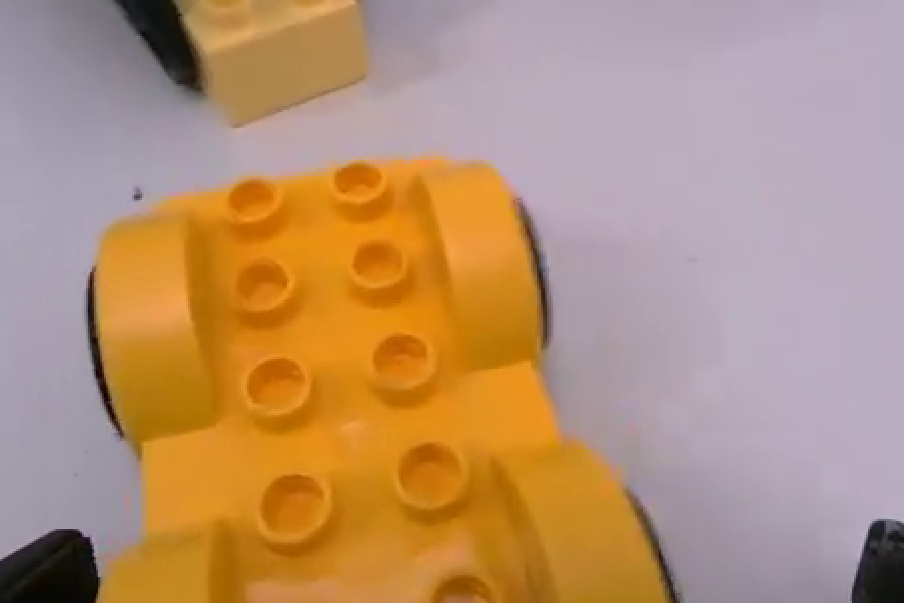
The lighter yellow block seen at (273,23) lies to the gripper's left.
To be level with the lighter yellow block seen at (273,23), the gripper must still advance 8.4 cm.
